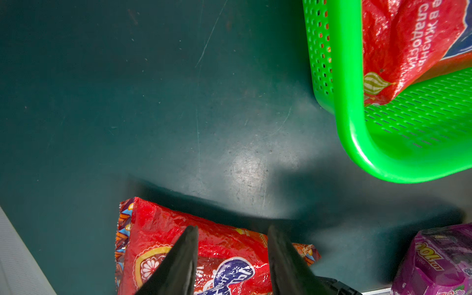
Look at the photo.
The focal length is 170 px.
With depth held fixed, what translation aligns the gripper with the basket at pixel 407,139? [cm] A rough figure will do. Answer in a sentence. Pointing the fingers straight at the basket at pixel 407,139 calls for a shift of 14cm to the right and 3cm up.
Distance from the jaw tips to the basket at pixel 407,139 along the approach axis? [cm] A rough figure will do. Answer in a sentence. The fingertips would come level with the basket at pixel 407,139 after a forward move of 6cm.
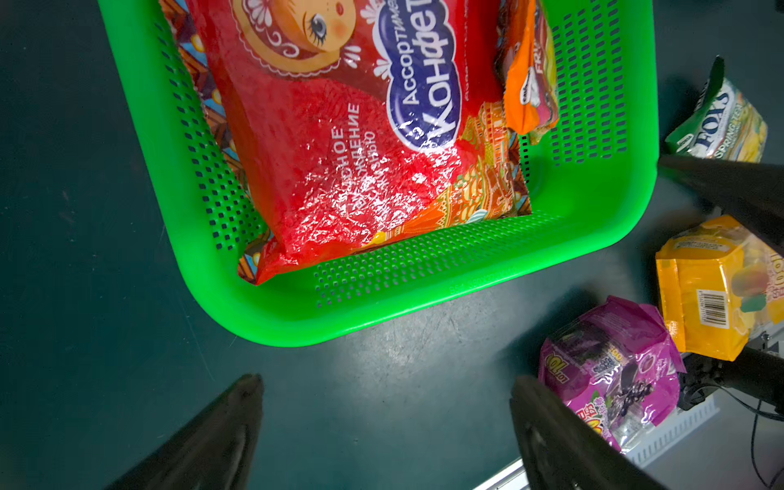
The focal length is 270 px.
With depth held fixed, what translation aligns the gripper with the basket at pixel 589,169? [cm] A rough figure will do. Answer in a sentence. Pointing the fingers straight at the basket at pixel 589,169 calls for a shift of 20cm to the right and 2cm up.
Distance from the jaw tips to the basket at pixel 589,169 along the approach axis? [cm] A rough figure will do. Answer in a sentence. The fingertips would come level with the basket at pixel 589,169 after a forward move of 21cm.
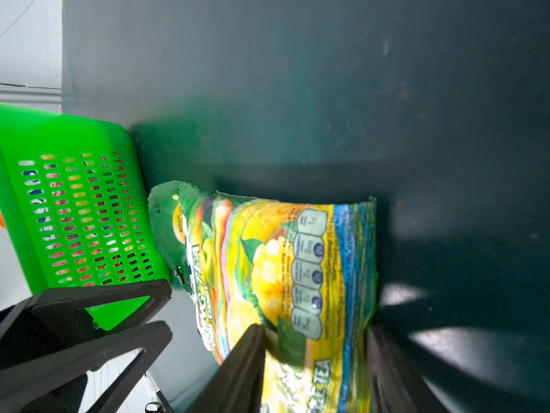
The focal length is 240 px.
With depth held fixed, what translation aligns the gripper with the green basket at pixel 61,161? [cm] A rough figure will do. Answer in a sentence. Pointing the fingers straight at the green basket at pixel 61,161 calls for a shift of 21cm to the left and 3cm up.
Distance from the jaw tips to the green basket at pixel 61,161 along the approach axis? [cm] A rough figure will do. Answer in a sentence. The fingertips would come level with the green basket at pixel 61,161 after a forward move of 13cm.
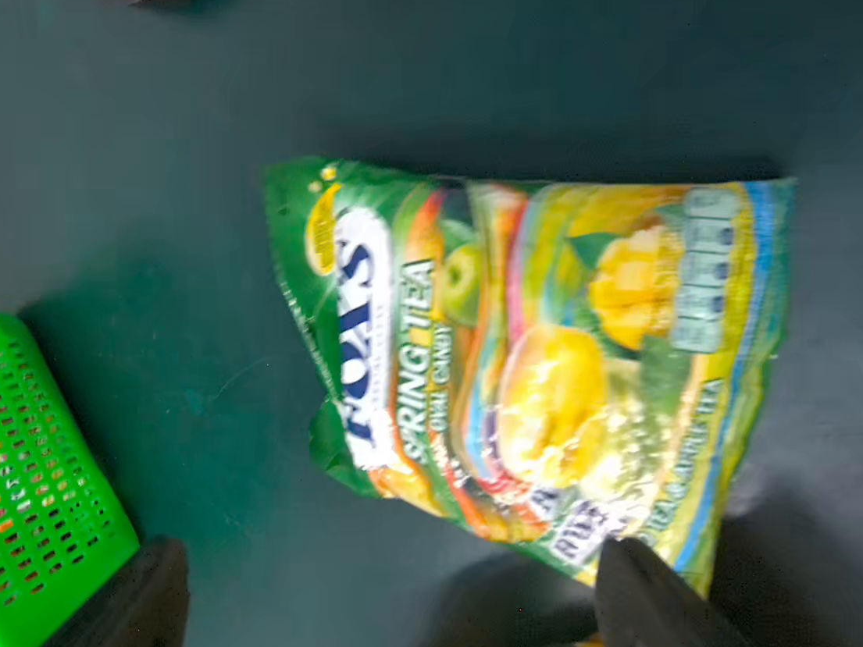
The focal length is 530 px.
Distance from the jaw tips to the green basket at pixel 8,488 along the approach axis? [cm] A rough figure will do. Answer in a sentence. The fingertips would come level with the green basket at pixel 8,488 after a forward move of 15cm.
